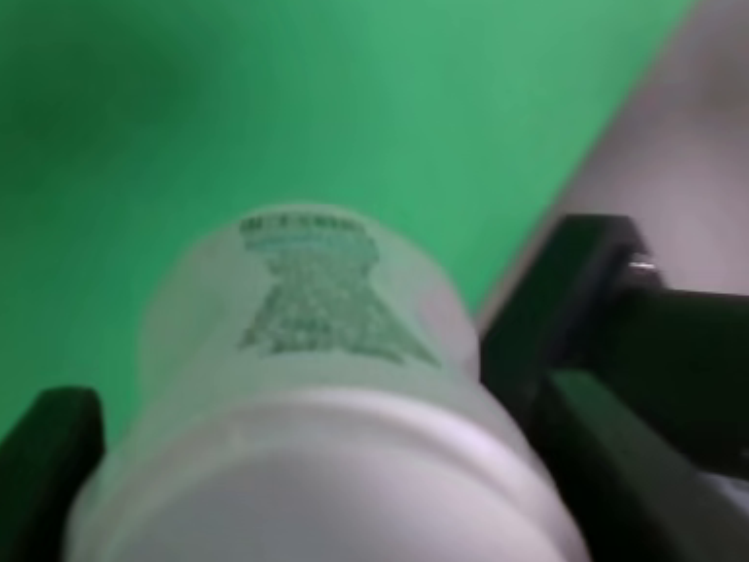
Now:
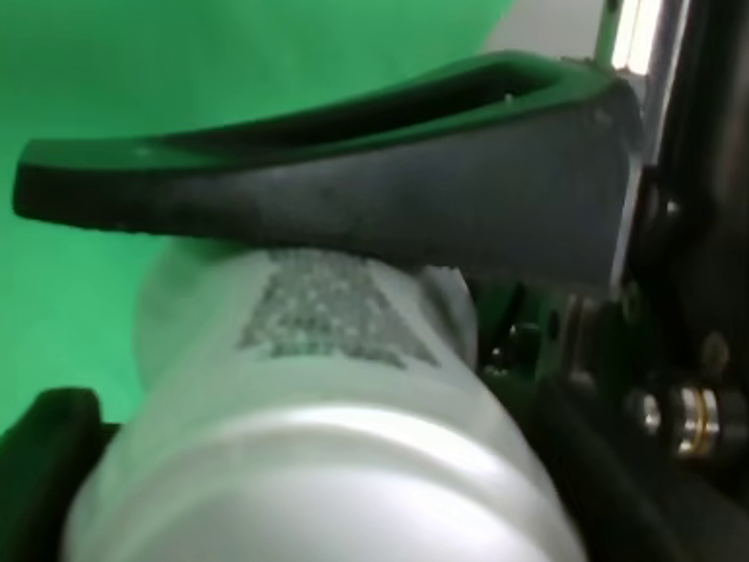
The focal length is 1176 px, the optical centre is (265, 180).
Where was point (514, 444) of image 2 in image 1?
moved
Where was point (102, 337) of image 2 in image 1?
hidden
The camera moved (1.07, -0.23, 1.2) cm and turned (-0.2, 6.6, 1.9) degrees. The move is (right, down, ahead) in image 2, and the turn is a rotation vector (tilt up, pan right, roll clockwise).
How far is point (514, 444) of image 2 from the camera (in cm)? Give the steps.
Same point in image 1: it moved, so can't triangulate
Depth ≈ 9.4 cm
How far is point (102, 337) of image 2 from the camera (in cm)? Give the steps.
Same point in image 1: hidden, so can't triangulate
Depth ≈ 37.9 cm
